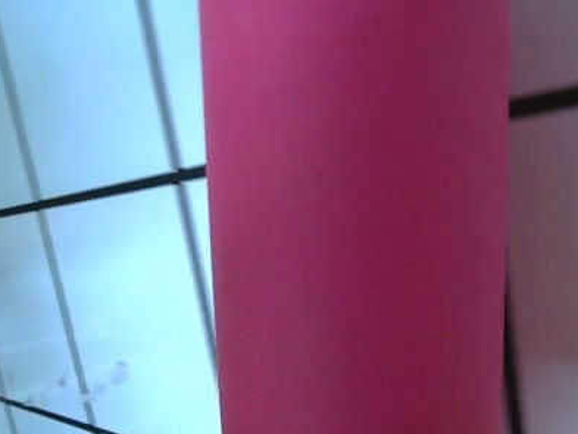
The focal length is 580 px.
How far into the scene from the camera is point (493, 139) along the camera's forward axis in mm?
66

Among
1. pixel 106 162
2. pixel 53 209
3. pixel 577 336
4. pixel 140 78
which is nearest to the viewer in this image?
pixel 577 336

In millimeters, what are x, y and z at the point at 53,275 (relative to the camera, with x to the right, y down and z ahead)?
(-100, 26, 256)

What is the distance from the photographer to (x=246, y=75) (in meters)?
0.07

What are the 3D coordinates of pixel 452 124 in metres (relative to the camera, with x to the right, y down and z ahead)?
(0.018, -0.010, 0.063)

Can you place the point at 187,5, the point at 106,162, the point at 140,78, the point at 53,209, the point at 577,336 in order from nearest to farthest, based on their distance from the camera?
the point at 577,336 < the point at 187,5 < the point at 140,78 < the point at 106,162 < the point at 53,209

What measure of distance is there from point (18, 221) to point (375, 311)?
24.4 cm

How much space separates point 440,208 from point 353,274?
1.2 centimetres

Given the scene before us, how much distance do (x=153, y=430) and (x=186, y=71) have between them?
0.14 metres

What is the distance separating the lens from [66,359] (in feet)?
0.86

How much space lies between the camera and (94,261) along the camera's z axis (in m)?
0.23

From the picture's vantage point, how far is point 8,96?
0.25 m

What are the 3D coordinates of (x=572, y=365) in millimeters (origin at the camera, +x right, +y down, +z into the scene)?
(55, 29, 106)

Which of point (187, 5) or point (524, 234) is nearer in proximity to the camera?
point (524, 234)

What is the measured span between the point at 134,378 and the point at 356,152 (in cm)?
18.9

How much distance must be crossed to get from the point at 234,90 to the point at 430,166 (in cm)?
2.4

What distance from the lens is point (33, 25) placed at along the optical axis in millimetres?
227

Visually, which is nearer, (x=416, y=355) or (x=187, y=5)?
(x=416, y=355)

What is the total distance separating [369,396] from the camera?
0.06 meters

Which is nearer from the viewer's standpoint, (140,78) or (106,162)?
(140,78)

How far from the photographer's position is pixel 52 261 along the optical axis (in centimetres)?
25.4

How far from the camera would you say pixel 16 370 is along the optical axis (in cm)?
30.8

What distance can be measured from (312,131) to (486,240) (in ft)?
0.08
